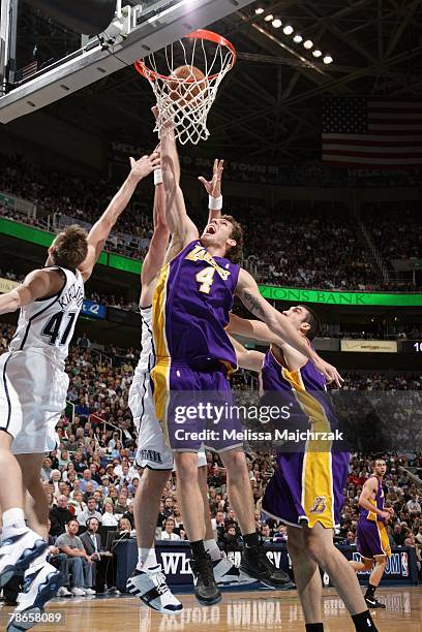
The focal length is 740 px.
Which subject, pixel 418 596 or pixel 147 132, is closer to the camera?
pixel 418 596

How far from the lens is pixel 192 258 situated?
4.66m

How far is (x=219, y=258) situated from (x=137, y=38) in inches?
68.8

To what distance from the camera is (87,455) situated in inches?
611

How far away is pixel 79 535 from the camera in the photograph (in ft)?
36.1

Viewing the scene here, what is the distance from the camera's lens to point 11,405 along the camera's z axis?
453 cm

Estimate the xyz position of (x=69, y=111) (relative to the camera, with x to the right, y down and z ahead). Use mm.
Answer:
(-5860, -8522, 30828)

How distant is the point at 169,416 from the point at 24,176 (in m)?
24.9

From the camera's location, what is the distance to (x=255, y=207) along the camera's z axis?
35.7 metres

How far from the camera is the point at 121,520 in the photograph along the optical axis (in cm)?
1165

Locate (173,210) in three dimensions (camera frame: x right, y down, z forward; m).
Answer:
(-0.25, -0.69, 4.82)

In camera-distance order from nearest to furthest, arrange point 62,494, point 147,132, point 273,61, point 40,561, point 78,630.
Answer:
point 40,561, point 78,630, point 62,494, point 273,61, point 147,132

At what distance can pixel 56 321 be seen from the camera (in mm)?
4930

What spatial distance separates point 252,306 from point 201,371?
21.4 inches

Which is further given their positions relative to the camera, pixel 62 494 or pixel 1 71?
pixel 62 494

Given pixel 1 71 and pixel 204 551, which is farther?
pixel 1 71

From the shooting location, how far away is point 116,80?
28188 mm

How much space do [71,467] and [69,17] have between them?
9.60 m

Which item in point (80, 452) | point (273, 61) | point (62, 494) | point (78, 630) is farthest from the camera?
point (273, 61)

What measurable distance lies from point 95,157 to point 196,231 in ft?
93.8

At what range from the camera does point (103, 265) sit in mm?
26844

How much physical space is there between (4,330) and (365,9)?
16.0 m

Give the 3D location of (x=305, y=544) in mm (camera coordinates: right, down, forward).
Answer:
(598, 1447, 4691)
